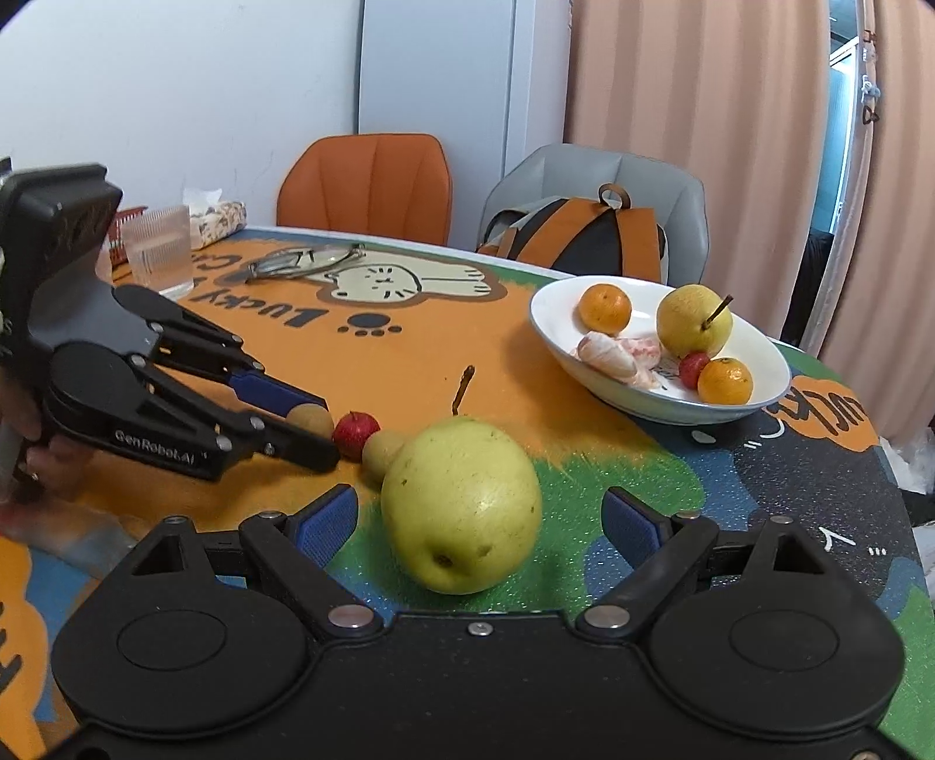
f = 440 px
Set the gripper width for the pale round fruit at 462,497: how wide is it?
A) 55 millimetres B) 38 millimetres C) 115 millimetres D) 80 millimetres
A) 55 millimetres
Camera-to-pale round fruit at 462,497 range?
A) 280 millimetres B) 136 millimetres C) 66 millimetres
B) 136 millimetres
Could you tell me how far apart the backpack at 576,235 and the small red fruit at 352,431 really are?
A) 2540 millimetres B) 314 millimetres C) 1266 millimetres D) 631 millimetres
D) 631 millimetres
Estimate how far from the lens the small red fruit at 352,431 is.
A) 403 millimetres B) 214 millimetres C) 758 millimetres D) 114 millimetres
B) 214 millimetres
